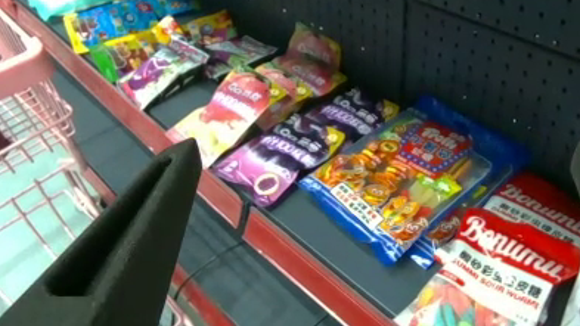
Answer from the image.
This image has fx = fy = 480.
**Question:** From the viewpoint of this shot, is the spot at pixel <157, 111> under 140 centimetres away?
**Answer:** yes

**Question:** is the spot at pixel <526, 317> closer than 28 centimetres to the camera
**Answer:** no

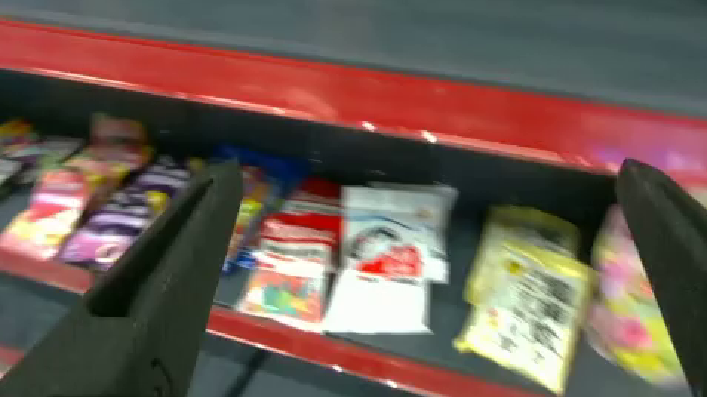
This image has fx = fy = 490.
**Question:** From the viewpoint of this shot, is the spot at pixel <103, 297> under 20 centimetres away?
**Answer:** yes

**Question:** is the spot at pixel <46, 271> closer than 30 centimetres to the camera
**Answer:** no

